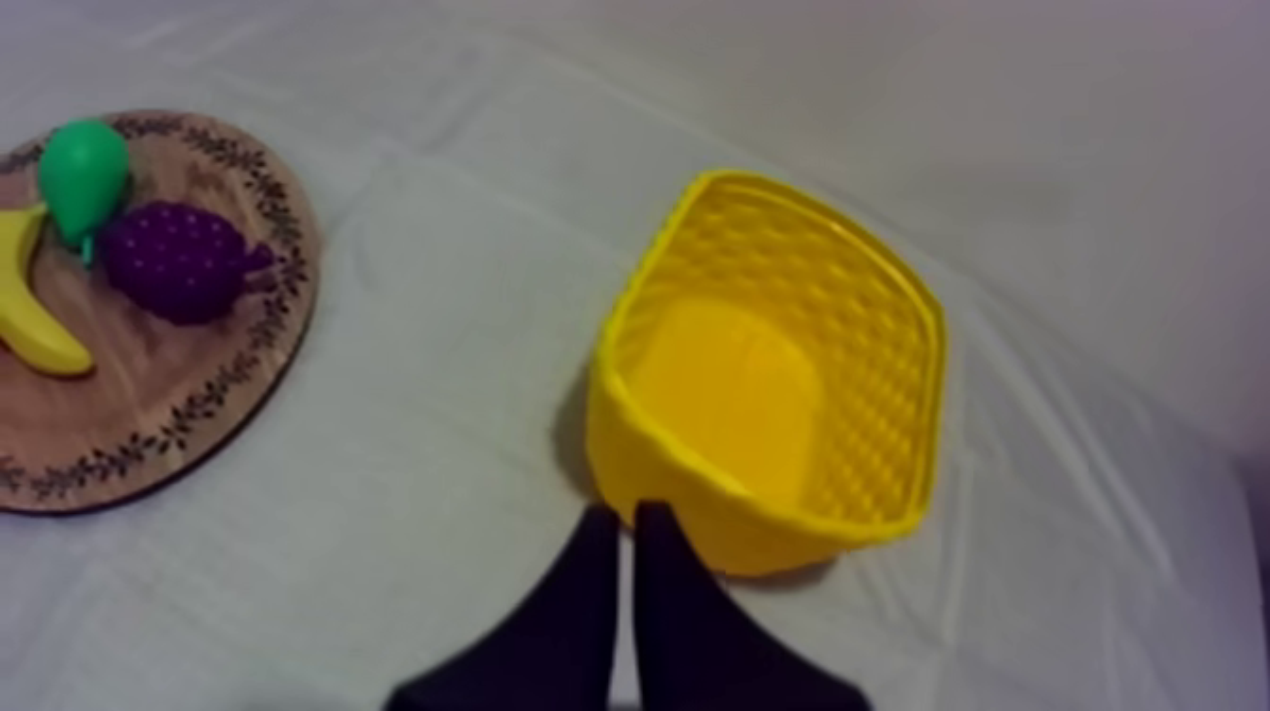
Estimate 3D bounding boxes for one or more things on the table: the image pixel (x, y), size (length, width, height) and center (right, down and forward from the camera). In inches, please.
1. yellow plastic basket: [770, 369]; [8.5, 7.1, 4.2]; [2.8, 0.6, 16.0] in

